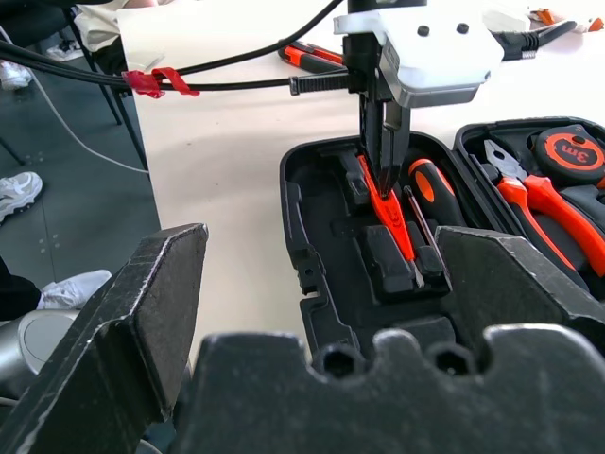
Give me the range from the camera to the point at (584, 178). Estimated at 273 millimeters.
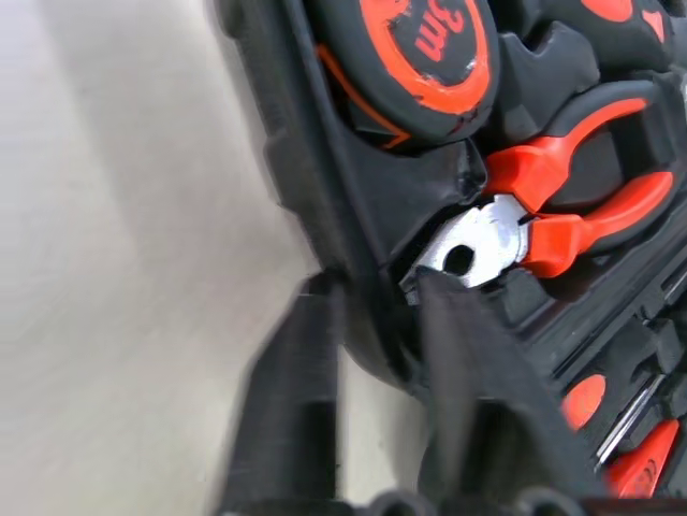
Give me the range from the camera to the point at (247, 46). Estimated at 91 millimeters.
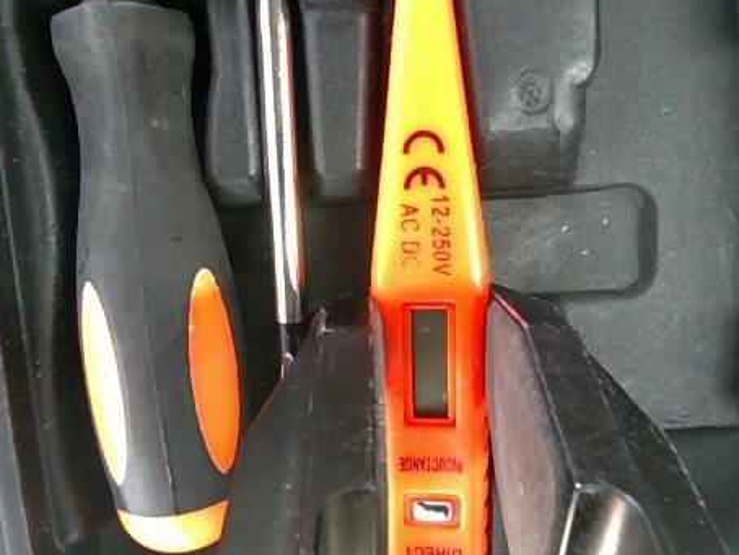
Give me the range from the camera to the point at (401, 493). Estimated at 96 millimeters.
